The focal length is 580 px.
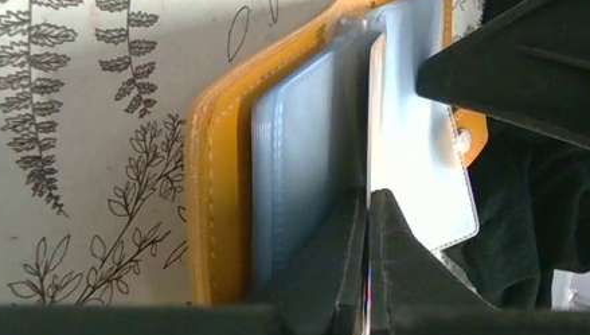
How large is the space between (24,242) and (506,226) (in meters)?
0.205

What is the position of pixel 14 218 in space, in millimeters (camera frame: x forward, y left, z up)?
(99, 44, -8)

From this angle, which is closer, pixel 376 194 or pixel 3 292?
pixel 3 292

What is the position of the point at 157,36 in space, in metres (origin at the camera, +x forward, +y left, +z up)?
(0.111, 0.025, 0.025)

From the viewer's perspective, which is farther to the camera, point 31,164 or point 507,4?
point 507,4

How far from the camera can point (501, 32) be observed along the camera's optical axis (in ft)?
0.573

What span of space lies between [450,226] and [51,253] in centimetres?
14.1

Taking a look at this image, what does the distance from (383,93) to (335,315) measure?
106 mm

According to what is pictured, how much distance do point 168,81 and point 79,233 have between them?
3.2 centimetres

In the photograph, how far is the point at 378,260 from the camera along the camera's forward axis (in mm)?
95

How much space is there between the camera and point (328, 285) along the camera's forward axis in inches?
3.34

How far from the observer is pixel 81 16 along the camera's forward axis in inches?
3.86

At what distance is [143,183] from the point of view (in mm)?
117

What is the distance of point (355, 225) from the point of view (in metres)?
0.114

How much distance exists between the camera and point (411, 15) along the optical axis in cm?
18.2

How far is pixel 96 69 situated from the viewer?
0.337 feet

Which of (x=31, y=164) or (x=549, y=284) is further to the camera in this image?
(x=549, y=284)

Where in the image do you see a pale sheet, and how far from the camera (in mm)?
[417, 145], 194 mm
